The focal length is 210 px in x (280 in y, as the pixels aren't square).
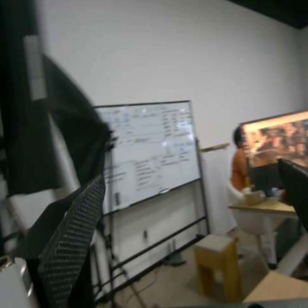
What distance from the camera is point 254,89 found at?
3.859m

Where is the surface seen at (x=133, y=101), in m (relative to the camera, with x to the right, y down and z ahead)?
(-0.246, -0.475, 2.575)

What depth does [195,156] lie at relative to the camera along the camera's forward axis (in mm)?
2921

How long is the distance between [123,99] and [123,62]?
347mm

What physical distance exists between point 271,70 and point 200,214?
9.489ft

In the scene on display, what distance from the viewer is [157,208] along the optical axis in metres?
2.762

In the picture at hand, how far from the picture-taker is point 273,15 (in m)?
4.291

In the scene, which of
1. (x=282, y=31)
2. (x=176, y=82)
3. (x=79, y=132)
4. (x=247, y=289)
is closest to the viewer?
(x=79, y=132)

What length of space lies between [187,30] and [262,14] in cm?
225.7

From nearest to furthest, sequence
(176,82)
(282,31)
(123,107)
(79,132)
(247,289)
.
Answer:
(79,132)
(247,289)
(123,107)
(176,82)
(282,31)

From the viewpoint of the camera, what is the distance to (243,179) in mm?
2081

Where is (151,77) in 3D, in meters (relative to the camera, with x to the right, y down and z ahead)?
(-0.025, -0.748, 2.735)

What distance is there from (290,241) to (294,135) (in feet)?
2.705

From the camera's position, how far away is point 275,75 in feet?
14.113

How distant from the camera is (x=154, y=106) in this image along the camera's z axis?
2582 millimetres

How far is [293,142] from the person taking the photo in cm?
127.8

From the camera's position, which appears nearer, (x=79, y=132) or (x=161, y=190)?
(x=79, y=132)

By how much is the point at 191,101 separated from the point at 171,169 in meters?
0.873

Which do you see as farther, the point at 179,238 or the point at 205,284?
the point at 179,238

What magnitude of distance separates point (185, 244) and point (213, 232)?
16.93 inches

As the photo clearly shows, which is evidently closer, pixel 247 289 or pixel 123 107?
pixel 247 289

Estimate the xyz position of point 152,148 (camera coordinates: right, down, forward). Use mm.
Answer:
(-17, -44, 2517)

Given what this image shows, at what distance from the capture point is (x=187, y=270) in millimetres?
2490
